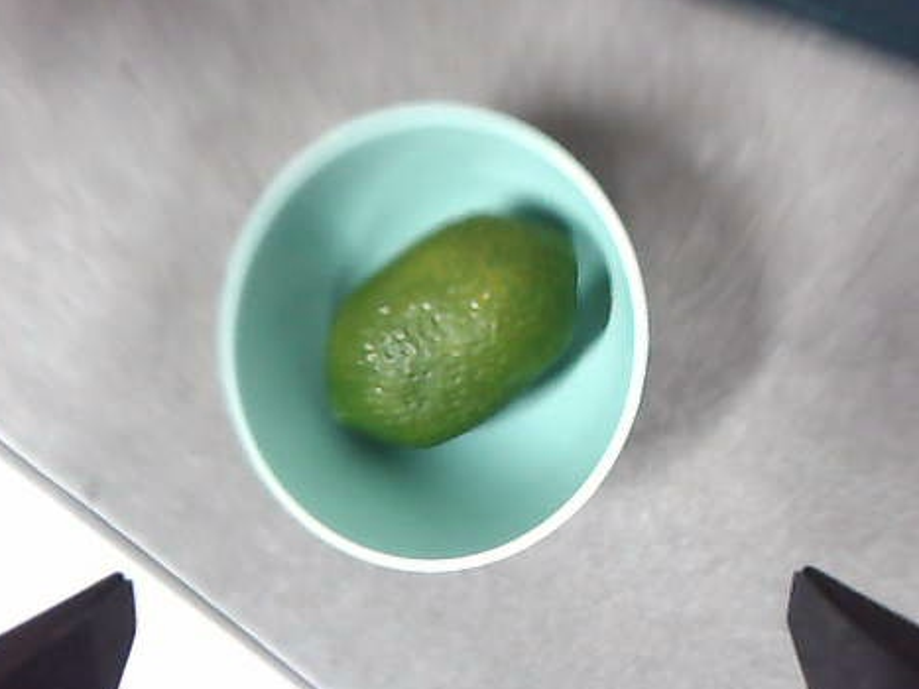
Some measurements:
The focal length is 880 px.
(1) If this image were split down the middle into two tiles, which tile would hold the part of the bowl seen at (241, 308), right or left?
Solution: left
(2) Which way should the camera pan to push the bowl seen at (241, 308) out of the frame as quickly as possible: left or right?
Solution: right
